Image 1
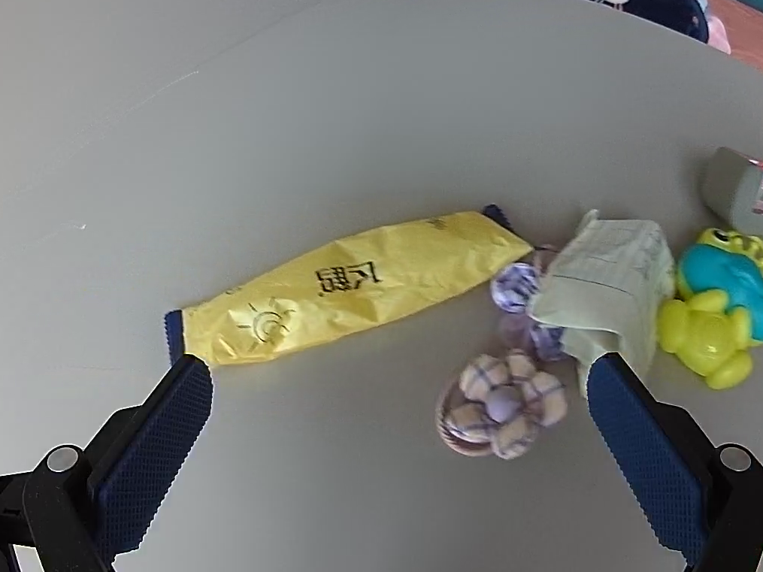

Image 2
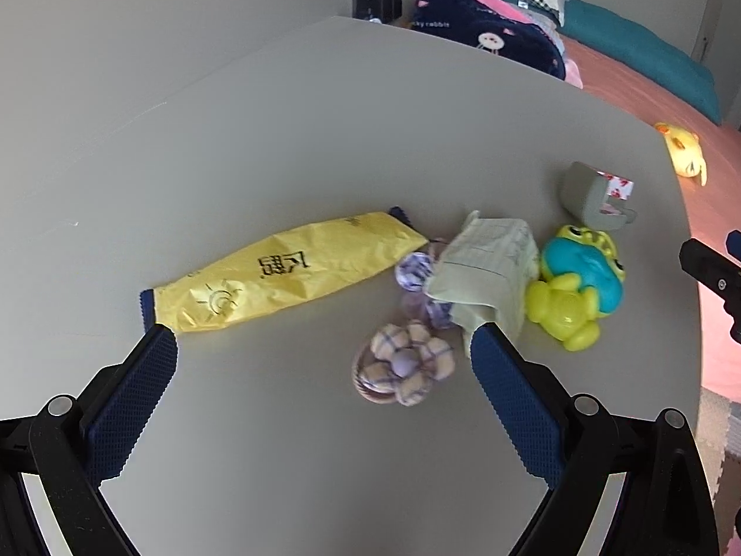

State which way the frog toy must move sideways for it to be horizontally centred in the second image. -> Left.
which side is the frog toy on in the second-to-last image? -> Right.
